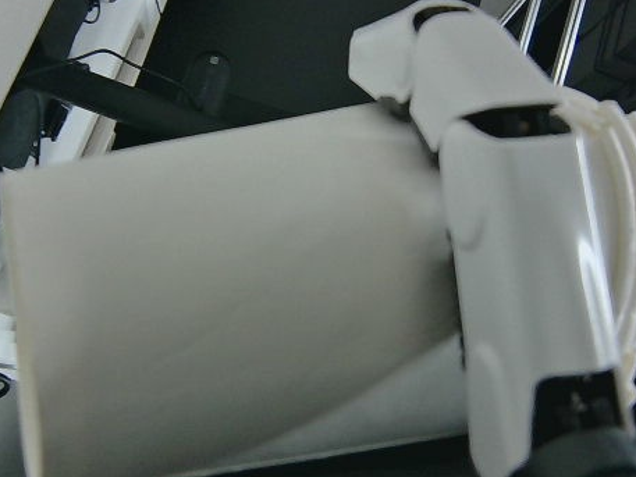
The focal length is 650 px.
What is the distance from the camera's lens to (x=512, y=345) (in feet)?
0.309

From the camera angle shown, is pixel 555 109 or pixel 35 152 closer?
pixel 555 109

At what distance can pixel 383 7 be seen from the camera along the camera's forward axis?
0.665 metres

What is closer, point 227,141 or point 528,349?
point 528,349

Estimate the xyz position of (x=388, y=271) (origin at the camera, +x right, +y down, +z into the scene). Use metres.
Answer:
(0.017, 0.008, 0.151)

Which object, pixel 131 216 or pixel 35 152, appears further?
pixel 35 152

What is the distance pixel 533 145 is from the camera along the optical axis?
95mm

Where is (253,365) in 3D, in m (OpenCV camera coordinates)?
(-0.015, 0.029, 0.148)

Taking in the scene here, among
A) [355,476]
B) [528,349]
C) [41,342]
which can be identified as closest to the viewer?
[528,349]

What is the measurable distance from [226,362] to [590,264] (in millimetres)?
85

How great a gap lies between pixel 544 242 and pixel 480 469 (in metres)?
0.038

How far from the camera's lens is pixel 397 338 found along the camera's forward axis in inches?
5.97

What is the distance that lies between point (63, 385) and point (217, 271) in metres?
0.042

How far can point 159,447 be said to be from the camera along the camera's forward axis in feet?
0.425

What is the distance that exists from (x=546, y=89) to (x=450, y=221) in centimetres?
2.7

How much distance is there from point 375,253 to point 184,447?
0.061 m

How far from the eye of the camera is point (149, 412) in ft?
0.482

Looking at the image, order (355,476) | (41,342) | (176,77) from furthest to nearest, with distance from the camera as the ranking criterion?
(176,77) > (41,342) > (355,476)

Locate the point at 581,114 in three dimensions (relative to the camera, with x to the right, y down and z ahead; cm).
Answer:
(4.4, -2.1, 10.9)

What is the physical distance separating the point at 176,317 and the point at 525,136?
85mm

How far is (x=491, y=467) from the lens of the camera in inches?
3.90

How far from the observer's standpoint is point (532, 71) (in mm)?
111

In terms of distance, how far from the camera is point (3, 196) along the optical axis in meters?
0.115
